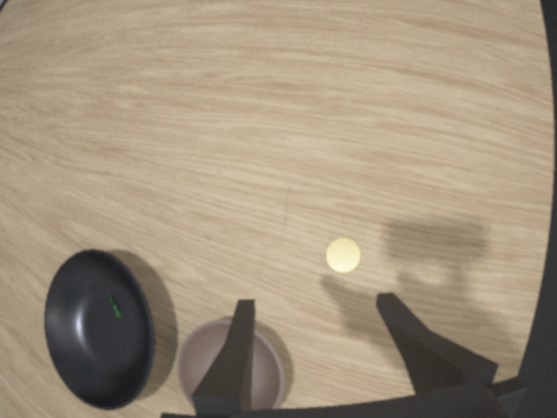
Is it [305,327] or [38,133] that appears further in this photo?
[38,133]

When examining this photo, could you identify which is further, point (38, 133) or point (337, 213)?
point (38, 133)

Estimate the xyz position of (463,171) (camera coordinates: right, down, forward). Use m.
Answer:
(0.140, -0.028, 0.232)

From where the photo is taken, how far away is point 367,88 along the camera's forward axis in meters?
0.269

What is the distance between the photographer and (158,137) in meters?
0.318

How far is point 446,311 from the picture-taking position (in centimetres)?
21.4

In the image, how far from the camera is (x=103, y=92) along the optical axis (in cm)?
36.4

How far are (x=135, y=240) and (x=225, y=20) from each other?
252 mm

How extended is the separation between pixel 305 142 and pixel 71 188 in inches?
10.62

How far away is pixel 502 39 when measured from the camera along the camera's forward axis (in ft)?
0.795

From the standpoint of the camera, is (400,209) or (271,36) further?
(271,36)

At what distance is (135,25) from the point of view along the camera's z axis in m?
0.381

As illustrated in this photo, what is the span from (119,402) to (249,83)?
30.8 cm

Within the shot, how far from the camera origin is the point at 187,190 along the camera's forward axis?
294 millimetres

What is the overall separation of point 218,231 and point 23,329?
0.983 ft

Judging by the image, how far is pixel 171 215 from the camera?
293mm

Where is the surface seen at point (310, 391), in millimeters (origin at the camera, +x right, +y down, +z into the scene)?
(23, 135, 227)
